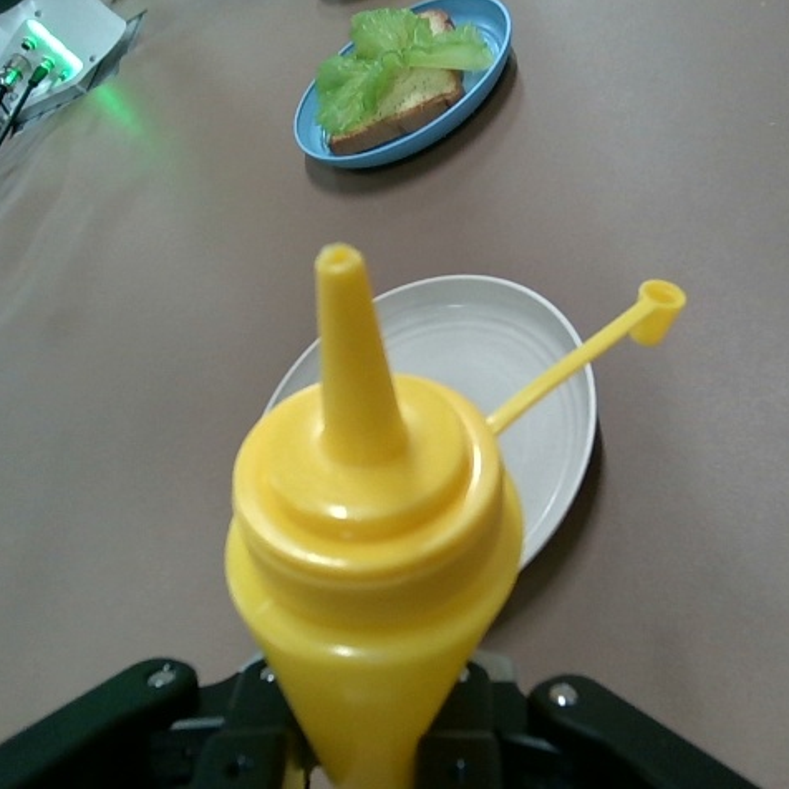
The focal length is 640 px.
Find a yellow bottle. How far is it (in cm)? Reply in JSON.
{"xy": [377, 536], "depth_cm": 8.2}
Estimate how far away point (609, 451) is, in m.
0.298
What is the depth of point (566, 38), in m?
0.489
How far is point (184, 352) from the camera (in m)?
0.483
